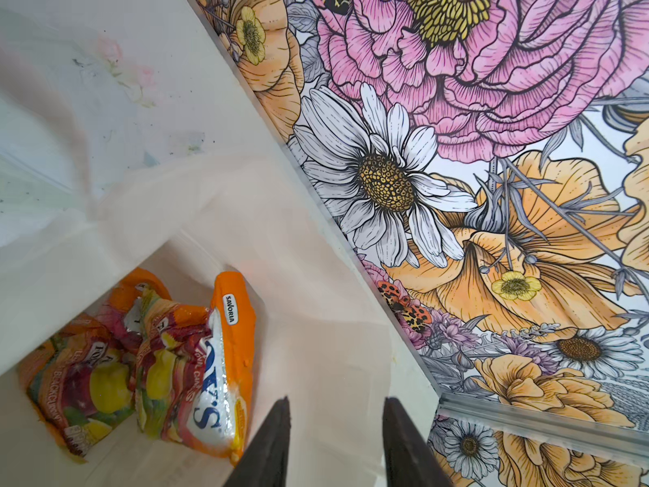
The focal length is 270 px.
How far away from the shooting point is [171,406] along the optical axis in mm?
218

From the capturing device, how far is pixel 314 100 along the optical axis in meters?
0.43

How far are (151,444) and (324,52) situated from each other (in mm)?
459

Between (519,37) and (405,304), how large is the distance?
441 millimetres

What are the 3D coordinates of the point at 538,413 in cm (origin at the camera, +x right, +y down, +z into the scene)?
(44.9, 33.3, 53.3)

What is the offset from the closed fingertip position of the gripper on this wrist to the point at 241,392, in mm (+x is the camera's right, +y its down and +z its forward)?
(-64, 46, 105)

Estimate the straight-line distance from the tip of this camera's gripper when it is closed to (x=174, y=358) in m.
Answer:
0.19

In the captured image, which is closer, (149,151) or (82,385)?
(82,385)

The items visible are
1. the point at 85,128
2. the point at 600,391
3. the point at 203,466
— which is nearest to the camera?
the point at 203,466

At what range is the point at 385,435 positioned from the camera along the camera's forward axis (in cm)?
9.0

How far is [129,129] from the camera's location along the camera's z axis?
0.34 metres

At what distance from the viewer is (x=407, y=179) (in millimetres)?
414

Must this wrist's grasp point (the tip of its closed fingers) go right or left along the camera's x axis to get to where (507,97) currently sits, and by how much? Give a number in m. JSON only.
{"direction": "right", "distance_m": 0.197}

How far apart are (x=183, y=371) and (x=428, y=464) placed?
0.708 ft

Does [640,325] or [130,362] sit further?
[640,325]

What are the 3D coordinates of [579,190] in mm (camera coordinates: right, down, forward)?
(294, -57, 304)

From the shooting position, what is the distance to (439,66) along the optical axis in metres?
0.32

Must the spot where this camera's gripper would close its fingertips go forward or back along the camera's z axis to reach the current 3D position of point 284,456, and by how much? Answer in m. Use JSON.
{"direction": "back", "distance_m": 0.017}

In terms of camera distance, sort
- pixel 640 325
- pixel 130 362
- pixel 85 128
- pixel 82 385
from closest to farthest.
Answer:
pixel 82 385
pixel 130 362
pixel 85 128
pixel 640 325

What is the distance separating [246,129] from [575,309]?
556 mm

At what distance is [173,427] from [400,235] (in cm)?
39.8

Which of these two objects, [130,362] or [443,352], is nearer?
[130,362]

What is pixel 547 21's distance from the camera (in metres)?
0.25

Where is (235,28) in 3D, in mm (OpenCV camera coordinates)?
(-135, -305, 438)

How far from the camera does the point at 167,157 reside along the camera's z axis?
1.179 ft

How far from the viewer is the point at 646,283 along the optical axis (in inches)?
12.38

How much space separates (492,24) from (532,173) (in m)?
0.16
